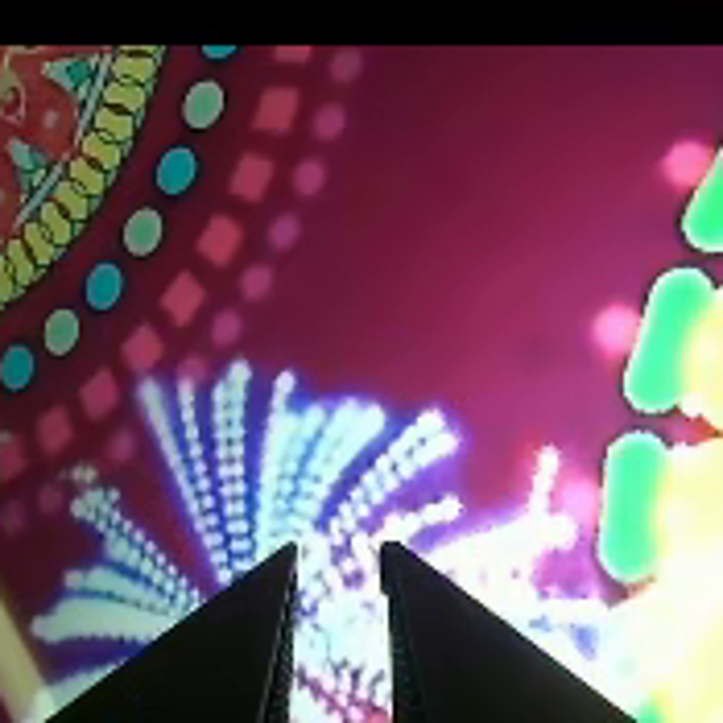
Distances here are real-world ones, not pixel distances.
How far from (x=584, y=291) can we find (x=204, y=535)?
0.185m

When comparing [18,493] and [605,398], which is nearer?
[605,398]

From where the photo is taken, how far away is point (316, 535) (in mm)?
385

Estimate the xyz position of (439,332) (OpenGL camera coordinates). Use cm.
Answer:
(2.9, 1.1, -37.2)

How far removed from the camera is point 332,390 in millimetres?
391

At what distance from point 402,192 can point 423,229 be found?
0.060ft

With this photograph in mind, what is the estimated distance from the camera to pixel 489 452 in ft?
1.163

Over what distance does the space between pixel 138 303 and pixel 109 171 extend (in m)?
0.070

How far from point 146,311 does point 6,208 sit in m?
0.118

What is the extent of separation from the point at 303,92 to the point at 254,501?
0.564ft

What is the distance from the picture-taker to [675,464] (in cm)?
32.2

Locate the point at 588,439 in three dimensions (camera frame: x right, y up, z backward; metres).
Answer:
(0.076, -0.027, -0.338)

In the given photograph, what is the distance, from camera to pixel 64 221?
0.483m

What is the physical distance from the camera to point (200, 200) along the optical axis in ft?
1.447

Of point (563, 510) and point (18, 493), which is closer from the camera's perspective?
point (563, 510)

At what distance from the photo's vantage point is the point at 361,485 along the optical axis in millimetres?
379

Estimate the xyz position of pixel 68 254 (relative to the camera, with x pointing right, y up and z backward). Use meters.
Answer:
(-0.142, 0.052, -0.479)

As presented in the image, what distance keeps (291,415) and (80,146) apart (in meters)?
0.188

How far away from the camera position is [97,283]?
1.528 ft

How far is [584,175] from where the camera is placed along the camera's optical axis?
0.353 meters
